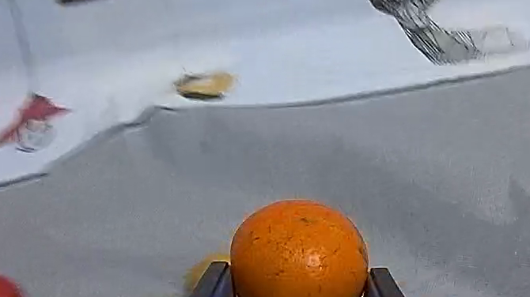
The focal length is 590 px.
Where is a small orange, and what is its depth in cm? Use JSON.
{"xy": [299, 257], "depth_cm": 12.8}
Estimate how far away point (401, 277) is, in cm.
27.8
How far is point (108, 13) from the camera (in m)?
0.486
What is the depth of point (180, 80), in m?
0.476
